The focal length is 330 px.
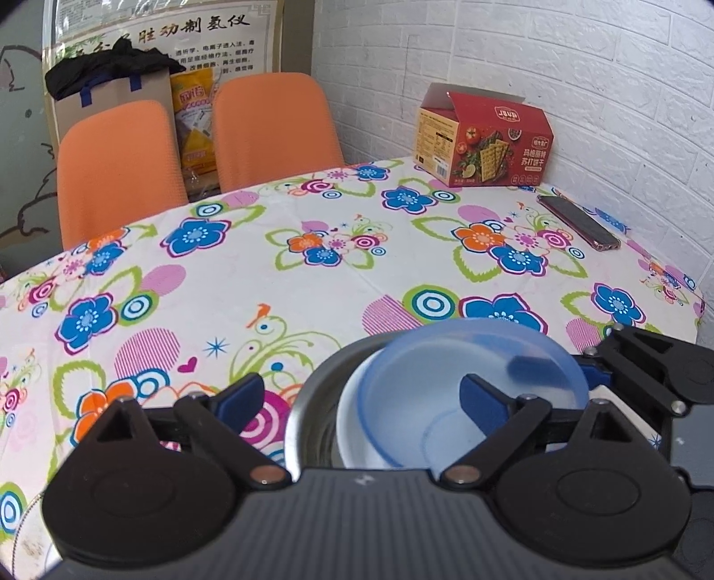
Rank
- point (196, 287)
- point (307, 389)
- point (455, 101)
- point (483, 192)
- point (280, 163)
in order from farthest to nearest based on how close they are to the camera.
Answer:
1. point (280, 163)
2. point (483, 192)
3. point (455, 101)
4. point (196, 287)
5. point (307, 389)

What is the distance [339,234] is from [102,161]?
0.691 meters

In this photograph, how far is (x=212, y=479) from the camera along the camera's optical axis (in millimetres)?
54

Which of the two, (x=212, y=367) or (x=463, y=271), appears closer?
(x=212, y=367)

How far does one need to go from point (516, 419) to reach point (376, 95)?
1.034 m

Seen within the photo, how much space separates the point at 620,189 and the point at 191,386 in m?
0.666

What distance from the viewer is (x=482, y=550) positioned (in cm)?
3.9

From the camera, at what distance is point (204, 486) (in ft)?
0.170

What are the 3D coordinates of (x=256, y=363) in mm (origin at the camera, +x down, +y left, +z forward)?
(48, 81, 228)

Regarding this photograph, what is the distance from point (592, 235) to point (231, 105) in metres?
0.861

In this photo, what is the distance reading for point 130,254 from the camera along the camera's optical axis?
31.5cm

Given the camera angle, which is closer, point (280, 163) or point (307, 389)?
point (307, 389)

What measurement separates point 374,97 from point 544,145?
23.75 inches

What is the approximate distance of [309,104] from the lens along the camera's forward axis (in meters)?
0.831

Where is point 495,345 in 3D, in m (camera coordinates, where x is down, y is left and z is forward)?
(0.023, -0.060, 0.148)

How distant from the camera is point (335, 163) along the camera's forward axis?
931 mm

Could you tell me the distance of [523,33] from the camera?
1.467 ft

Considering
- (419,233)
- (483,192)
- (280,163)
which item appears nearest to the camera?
(419,233)

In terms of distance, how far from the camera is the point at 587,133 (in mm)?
449

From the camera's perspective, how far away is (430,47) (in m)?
0.646

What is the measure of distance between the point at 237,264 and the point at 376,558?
31.3 centimetres

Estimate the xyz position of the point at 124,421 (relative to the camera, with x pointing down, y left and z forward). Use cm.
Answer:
(3.6, 7.0, 7.2)

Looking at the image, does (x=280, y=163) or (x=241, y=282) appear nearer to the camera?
(x=241, y=282)
